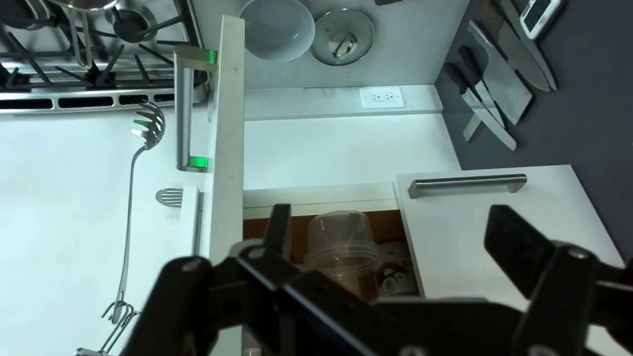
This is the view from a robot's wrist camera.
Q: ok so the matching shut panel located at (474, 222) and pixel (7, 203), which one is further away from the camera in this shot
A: pixel (7, 203)
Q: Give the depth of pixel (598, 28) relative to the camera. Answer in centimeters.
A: 53.6
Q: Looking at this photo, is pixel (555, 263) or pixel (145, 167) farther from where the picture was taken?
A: pixel (145, 167)
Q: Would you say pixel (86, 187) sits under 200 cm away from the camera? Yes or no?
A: Yes
